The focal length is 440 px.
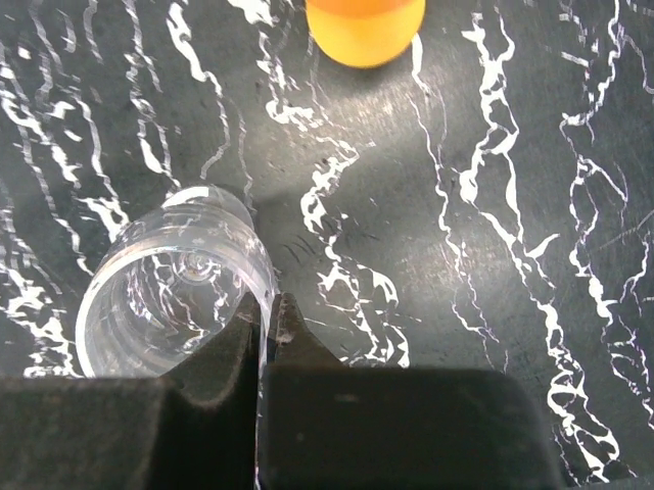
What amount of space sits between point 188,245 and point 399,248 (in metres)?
0.208

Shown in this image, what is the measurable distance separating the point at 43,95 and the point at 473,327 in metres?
0.359

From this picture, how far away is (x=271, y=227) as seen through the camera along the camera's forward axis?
32.1cm

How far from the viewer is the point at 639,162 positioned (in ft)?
0.966

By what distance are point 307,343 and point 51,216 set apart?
0.322 meters

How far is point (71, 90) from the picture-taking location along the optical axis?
0.311m

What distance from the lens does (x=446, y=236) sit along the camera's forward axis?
31.3 cm

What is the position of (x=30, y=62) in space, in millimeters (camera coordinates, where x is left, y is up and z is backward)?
(219, 135, -309)

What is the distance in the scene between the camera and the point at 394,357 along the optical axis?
0.334 meters

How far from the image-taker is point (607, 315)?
31.5 centimetres

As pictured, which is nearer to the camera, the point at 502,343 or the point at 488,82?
the point at 488,82

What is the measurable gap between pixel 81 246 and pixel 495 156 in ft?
1.025

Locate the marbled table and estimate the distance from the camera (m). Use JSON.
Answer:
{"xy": [522, 255], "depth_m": 0.311}

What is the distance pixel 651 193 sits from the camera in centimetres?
29.8

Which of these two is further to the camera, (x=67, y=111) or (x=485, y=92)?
(x=67, y=111)

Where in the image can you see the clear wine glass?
(165, 306)

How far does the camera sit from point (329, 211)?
1.034 ft

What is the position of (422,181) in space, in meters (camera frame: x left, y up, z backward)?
(-0.064, 0.043, -0.306)
